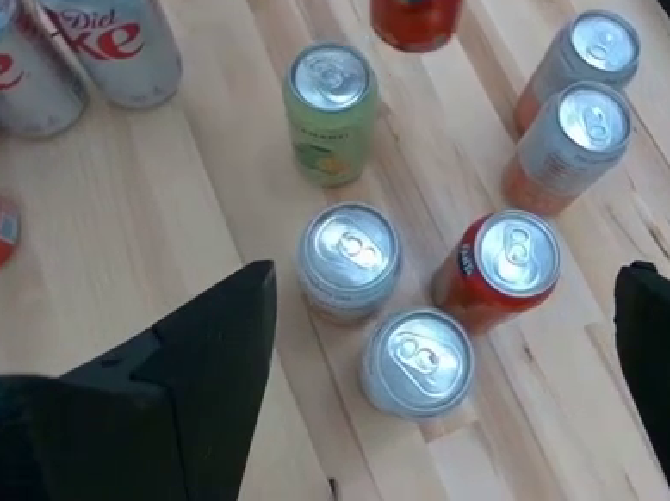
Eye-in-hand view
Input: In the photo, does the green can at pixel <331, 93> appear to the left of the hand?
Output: Yep.
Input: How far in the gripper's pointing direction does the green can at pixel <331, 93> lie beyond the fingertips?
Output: 27.1 centimetres forward.
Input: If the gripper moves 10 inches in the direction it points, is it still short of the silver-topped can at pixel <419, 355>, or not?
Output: Nope.
